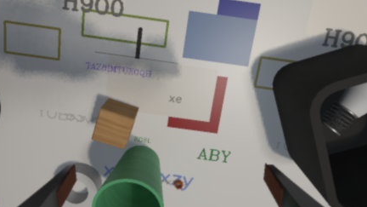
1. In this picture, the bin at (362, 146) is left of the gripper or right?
Right.
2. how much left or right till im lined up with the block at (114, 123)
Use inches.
2.2 in to the left.
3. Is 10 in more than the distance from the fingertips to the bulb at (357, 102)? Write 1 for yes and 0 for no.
1
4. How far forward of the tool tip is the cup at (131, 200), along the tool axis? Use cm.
11.5 cm.
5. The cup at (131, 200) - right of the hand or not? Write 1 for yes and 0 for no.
0
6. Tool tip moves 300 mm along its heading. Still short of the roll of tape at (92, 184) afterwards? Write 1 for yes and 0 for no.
0
